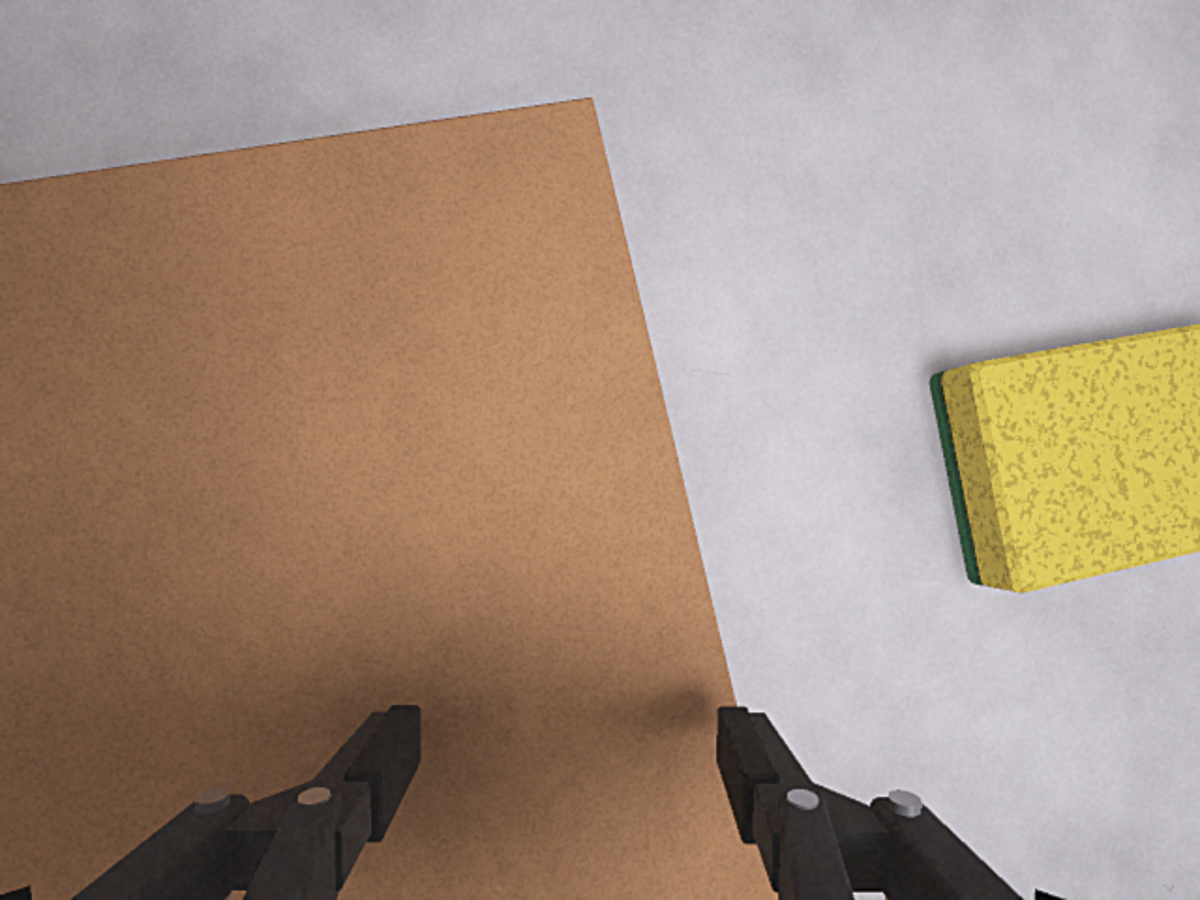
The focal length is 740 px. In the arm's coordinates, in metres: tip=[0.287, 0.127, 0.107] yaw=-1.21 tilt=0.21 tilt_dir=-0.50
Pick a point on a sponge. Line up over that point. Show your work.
Sponge: pixel (1073, 458)
Going straight down, the gripper lands at: (563, 720)
Offset right in the image ≈ 0.165 m
Offset up in the image ≈ 0.058 m
Image right, in the arm's axes = (cos(yaw), sin(yaw)) = (cos(-1.21), sin(-1.21)) = (0.353, -0.936)
Image up, in the arm's axes = (-sin(yaw), cos(yaw)) = (0.936, 0.353)
Move = offset right * image right + offset up * image up = 0.165 * (0.353, -0.936) + 0.058 * (0.936, 0.353) = (0.113, -0.134) m
New position = tip + move = (0.287, 0.127) + (0.113, -0.134) = (0.400, -0.007) m
Distance to move = sqrt(0.113^2 + (-0.134)^2) = 0.175 m
Lined up before moving (within 0.02 m)? 0.175 >= 0.02, so no
